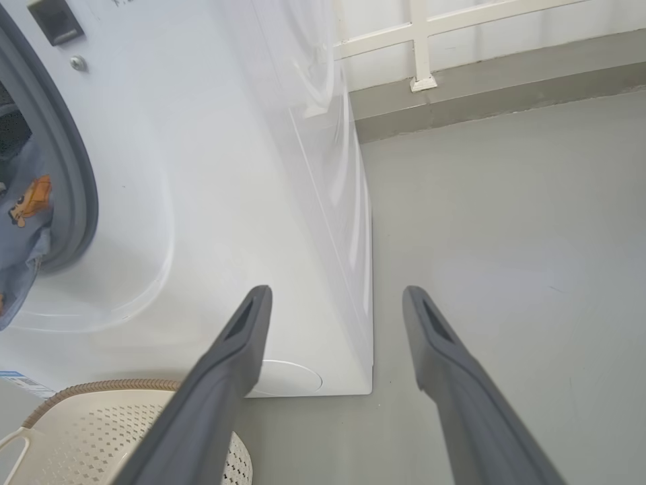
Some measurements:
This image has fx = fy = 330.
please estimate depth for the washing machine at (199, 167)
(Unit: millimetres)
195

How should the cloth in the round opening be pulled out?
Gently, without snagging it

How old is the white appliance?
Can't tell from the photo

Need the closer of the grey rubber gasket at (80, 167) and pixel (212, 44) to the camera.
pixel (212, 44)

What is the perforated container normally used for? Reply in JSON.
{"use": "holding or carrying laundry"}

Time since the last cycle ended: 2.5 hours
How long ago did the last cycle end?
The last cycle ended 2.5 hours ago.

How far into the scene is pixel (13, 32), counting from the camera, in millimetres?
172

